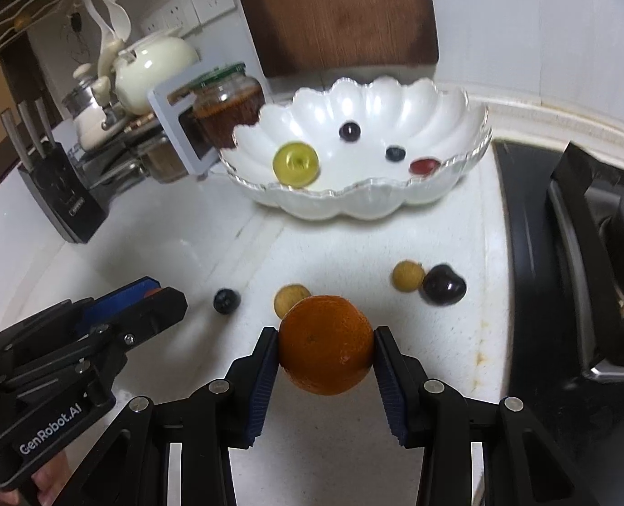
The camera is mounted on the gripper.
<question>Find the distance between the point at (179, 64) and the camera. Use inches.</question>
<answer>Approximately 13.2 inches.</answer>
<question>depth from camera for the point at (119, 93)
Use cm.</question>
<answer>32.5 centimeters or so.</answer>
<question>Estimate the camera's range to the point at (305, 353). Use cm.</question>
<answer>About 10.5 centimeters.</answer>
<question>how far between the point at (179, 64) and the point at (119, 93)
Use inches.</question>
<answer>That's roughly 4.4 inches.</answer>
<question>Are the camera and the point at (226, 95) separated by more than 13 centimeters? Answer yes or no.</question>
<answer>Yes.</answer>
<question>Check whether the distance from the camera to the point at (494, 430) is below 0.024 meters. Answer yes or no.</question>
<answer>No.</answer>
